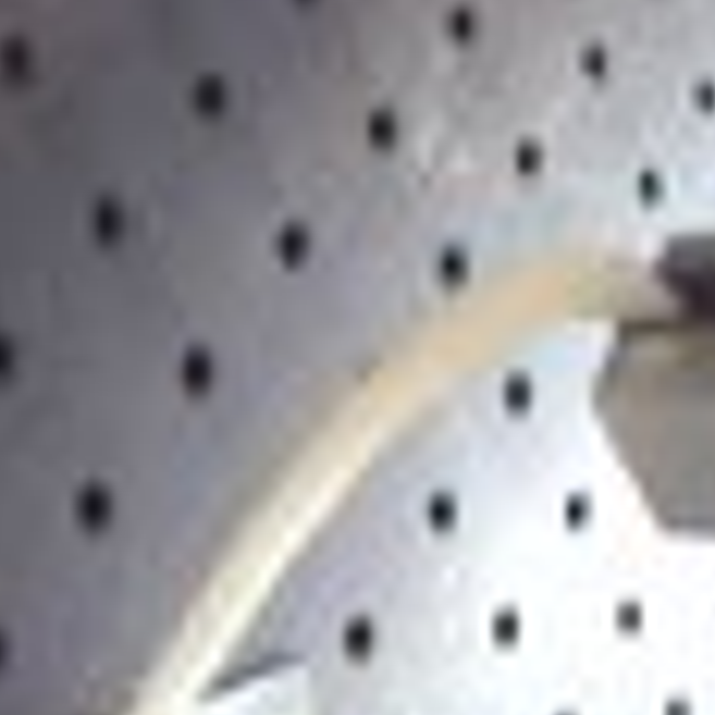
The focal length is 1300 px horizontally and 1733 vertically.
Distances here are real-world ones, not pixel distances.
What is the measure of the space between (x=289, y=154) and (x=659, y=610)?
115mm

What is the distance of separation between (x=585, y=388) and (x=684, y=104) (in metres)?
0.054

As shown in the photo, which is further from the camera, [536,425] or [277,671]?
[536,425]

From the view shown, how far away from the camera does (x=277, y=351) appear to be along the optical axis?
0.219m

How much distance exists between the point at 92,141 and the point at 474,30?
0.260ft

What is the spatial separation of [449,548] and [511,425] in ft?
0.073

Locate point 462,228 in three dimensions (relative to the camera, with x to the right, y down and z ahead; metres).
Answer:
(0.019, -0.018, 0.240)

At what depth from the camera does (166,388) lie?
208 mm

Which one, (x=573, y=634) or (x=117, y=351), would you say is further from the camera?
(x=573, y=634)

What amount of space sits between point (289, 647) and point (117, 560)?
0.115ft

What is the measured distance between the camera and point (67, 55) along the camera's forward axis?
19.7 centimetres

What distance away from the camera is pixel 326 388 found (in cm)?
22.5

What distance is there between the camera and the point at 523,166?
256mm

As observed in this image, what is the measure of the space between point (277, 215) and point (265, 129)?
11 millimetres

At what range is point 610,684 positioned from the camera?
0.265 metres

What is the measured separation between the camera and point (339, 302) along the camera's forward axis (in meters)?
0.226

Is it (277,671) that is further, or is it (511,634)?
(511,634)

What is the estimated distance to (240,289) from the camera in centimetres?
21.5

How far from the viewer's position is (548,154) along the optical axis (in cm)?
25.2

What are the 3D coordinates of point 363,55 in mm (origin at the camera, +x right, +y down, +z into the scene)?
(1, -40, 227)

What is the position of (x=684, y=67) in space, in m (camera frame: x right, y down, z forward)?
(0.071, -0.047, 0.273)
